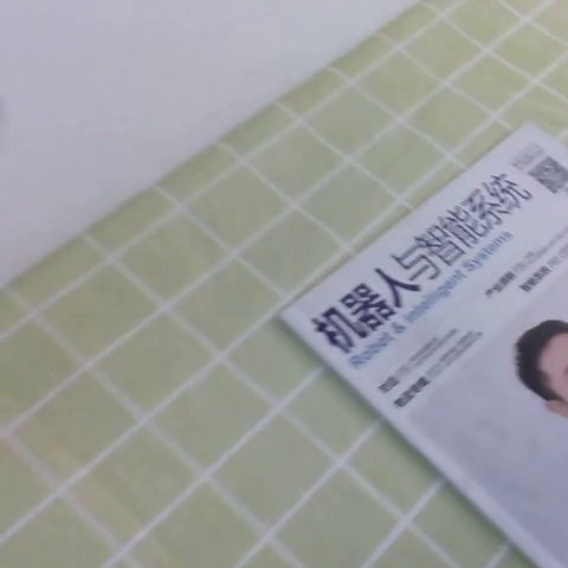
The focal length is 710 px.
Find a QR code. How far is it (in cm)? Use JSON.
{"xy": [548, 172], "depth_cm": 48.8}
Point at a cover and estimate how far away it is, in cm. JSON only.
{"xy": [529, 312], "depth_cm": 42.1}
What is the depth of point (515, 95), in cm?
52.8
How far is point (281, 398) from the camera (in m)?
0.378
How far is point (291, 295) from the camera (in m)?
0.413
